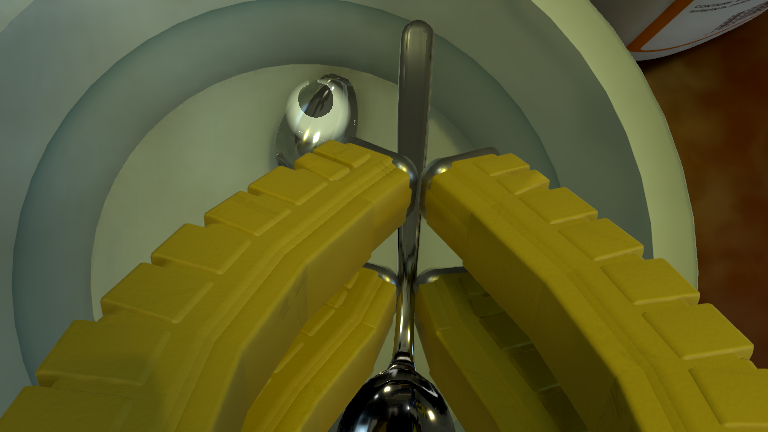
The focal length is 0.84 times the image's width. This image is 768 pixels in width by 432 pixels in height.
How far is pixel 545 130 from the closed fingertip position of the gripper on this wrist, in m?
0.092

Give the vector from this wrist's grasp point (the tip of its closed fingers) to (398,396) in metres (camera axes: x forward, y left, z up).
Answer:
(0.005, 0.003, -0.037)

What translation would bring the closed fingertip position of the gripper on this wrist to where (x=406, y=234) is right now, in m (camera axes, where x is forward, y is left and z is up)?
(0.010, 0.001, 0.001)

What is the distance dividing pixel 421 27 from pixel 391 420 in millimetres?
104

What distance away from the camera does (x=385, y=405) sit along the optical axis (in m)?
0.152

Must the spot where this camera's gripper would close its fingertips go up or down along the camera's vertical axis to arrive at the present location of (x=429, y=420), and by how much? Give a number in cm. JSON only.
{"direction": "down", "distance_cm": 4.2}

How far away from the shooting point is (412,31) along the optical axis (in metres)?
0.179

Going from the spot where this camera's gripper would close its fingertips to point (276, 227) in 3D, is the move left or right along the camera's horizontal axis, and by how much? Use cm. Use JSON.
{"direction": "left", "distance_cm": 2.4}

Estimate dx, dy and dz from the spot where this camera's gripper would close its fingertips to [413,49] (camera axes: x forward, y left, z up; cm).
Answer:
(3.1, -0.2, 5.1)

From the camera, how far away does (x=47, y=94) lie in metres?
0.207

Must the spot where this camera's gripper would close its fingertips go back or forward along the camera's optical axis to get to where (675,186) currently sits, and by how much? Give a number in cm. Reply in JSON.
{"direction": "forward", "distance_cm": 3.6}

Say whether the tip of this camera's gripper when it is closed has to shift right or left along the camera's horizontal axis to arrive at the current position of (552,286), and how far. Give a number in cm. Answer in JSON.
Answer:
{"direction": "right", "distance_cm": 2.0}

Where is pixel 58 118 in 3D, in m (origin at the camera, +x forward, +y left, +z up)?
(0.215, 0.107, 0.032)

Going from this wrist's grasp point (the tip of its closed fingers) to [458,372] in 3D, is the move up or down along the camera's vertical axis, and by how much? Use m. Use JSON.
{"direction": "down", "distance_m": 0.025}

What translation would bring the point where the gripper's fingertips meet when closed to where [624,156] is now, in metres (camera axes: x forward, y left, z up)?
(0.043, -0.064, 0.022)

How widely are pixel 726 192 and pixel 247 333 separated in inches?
9.69

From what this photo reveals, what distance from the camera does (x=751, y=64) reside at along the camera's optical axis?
27.9cm

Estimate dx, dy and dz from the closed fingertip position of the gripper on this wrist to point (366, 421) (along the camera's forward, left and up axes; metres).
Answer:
(0.004, 0.010, -0.042)

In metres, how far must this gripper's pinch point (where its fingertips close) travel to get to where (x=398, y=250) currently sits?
0.009
